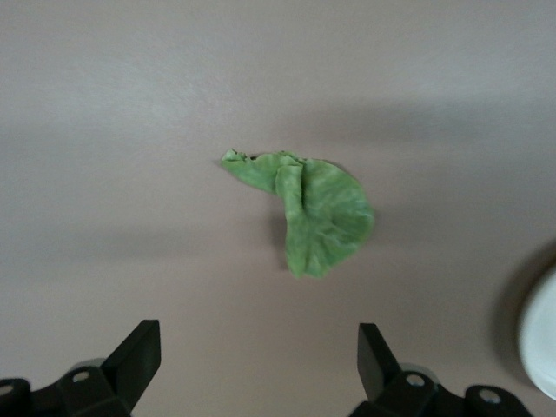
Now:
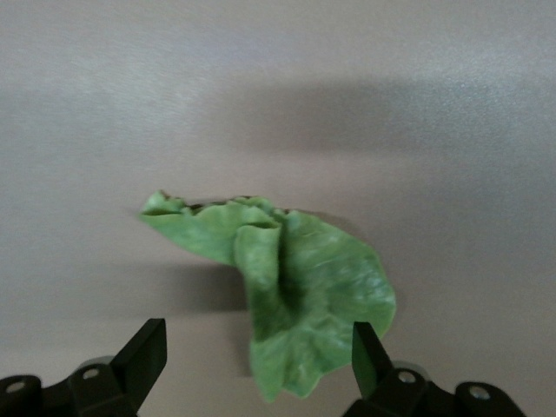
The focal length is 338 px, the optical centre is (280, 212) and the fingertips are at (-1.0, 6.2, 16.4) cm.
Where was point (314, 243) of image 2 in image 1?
[322, 175]
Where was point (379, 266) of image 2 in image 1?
[361, 193]
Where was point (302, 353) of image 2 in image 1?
[316, 249]
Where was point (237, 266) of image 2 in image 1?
[277, 193]
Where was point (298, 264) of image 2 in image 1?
[313, 189]
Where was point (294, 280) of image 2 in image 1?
[310, 199]
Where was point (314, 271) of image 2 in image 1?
[322, 194]
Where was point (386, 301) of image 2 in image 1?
[366, 215]
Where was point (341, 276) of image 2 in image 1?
[339, 199]
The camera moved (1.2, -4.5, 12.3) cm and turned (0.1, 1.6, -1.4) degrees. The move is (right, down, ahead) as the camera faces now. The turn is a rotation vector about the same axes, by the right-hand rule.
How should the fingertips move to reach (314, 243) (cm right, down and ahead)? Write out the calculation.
In image 1: (322, 175)
Lens distortion: small
With the camera's turn undone = (322, 175) rotated by (-0.1, -1.6, 1.4) degrees = (313, 177)
Shift in y = 177 - 243 = -66 px
Pixels from centre = 177 - 212 = -35 px
Depth = (focal length × move down - pixels from centre × move ahead) / shift = (338 × (-4.5) - (-35) × 12.3) / (-66) = (-1521 - (-430.5)) / (-66) = -1090.5 / (-66) = 16.5 cm
Right of the camera = (x - centre x) × depth / focal length = (314 - 280) × 16.5 / 338 = 1.7 cm
Down from the camera = (y - centre y) × depth / focal length = (243 - 212) × 16.5 / 338 = 1.5 cm
Offset = (right, down, depth) - fingertips = (1.7, 1.5, 16.5) - (-1.0, 6.2, 16.4) = (2.7, -4.7, 0.1) cm
Between the fingers? no
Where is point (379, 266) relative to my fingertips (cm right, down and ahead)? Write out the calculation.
In image 1: (361, 193)
Lens distortion: small
With the camera's turn undone = (361, 193) rotated by (-0.1, -1.6, 1.4) degrees = (352, 196)
Shift in y = 196 - 266 = -70 px
Pixels from centre = 196 - 212 = -16 px
Depth = (focal length × move down - pixels from centre × move ahead) / shift = (338 × (-4.5) - (-16) × 12.3) / (-70) = (-1521 - (-196.8)) / (-70) = -1324.2 / (-70) = 18.9 cm
Right of the camera = (x - centre x) × depth / focal length = (379 - 280) × 18.9 / 338 = 5.5 cm
Down from the camera = (y - centre y) × depth / focal length = (266 - 212) × 18.9 / 338 = 3.0 cm
Offset = (right, down, depth) - fingertips = (5.5, 3.0, 18.9) - (-1.0, 6.2, 16.4) = (6.5, -3.2, 2.5) cm
Between the fingers? no
